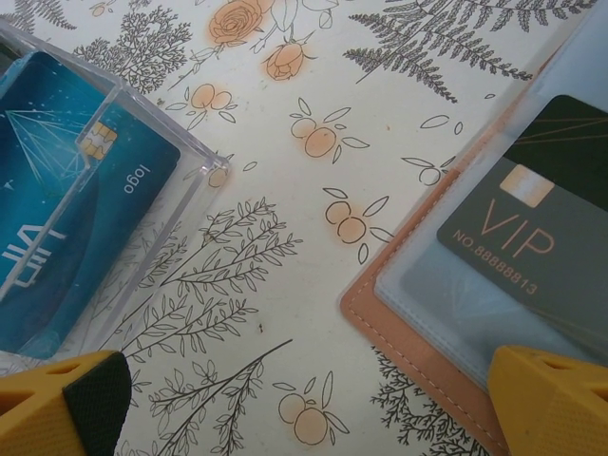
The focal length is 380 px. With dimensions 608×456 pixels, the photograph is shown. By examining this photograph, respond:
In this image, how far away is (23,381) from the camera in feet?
0.245

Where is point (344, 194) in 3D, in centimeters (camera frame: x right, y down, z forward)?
(1.5, -1.2, 13.1)

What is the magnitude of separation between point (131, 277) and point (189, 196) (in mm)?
38

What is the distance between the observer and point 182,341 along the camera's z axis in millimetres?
129

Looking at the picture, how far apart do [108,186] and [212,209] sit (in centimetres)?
3.7

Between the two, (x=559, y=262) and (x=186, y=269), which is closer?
(x=559, y=262)

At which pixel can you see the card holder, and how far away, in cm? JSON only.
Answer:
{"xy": [418, 356], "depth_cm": 10.5}

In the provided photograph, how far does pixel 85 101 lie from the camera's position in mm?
123

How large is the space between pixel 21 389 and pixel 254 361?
6.3 cm

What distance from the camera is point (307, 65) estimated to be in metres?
0.154

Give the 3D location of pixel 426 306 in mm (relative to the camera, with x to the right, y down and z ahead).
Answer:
(36, 22, 105)

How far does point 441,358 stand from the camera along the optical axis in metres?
0.104

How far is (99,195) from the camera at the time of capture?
0.427 feet

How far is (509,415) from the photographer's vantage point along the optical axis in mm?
86

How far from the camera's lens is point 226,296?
130 mm

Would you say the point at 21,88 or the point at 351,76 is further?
the point at 351,76

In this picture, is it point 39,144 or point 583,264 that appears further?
point 39,144

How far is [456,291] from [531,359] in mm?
27
